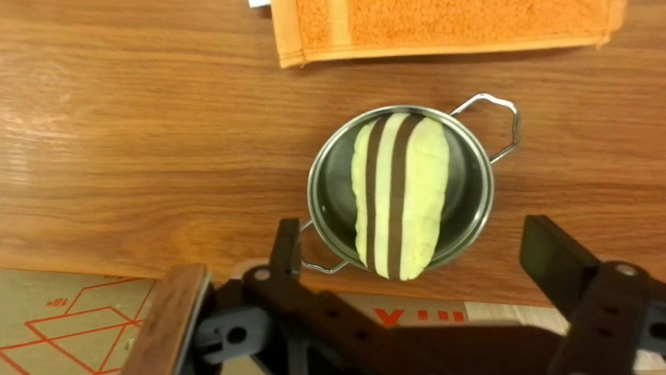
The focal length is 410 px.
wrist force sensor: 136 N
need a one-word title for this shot Stripes
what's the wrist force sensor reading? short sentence The wrist force sensor reads 136 N.
farther from camera: the spot at column 589, row 153 than the spot at column 662, row 345? True or false? true
How far off is the spot at column 553, row 56 from whoever took this picture (m)? about 0.218 m
Looking at this photo, what's the depth of the pot at column 467, row 166 (m)? about 0.227 m
I'd like the distance from the camera to the spot at column 398, row 240. In m, please. about 0.209 m
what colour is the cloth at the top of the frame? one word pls Orange
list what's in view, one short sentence A metal pot with a striped item in it, a folded cloth, a wooden surface, printed cardboard and dark gripper parts.
